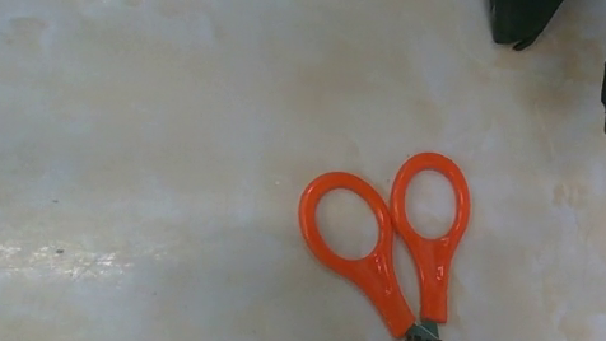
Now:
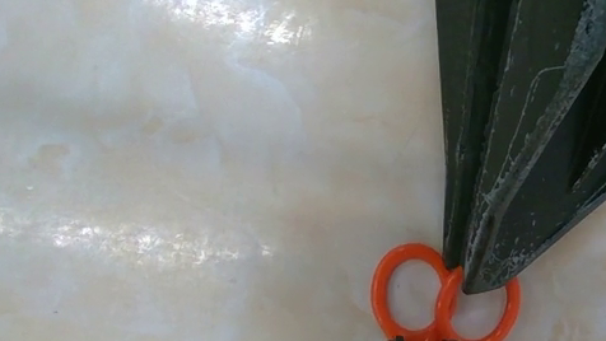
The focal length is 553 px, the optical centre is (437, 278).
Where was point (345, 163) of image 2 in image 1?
[343, 34]
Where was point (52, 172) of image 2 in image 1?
[32, 47]
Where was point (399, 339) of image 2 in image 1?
moved
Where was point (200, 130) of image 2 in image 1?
[190, 0]
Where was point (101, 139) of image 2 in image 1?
[82, 10]
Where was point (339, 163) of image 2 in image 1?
[337, 34]
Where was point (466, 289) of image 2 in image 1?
moved
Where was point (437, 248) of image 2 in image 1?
moved
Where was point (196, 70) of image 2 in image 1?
out of view
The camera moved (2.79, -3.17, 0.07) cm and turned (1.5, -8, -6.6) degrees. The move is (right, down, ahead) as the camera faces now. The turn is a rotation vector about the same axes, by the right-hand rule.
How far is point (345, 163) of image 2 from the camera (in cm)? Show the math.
Same point in image 1: (343, 34)
Lens distortion: small
Without the rotation = (343, 34) rotated by (-1.5, 8, 6.6) degrees = (449, 49)
Shift in y = 49 − 163 = -114 px
Pixels from centre = 49 − 278 = -229 px
Depth = (focal length × move down − pixels from centre × move ahead) ÷ shift = (553 × (-3.17) − (-229) × 0.07) ÷ (-114) = (-1753.01 − (-16.03)) ÷ (-114) = -1736.98 ÷ (-114) = 15.2 cm
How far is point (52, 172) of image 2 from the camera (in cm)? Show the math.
Same point in image 1: (32, 47)
Lens distortion: too large to triangulate
Depth by eye ≈ 13.4 cm
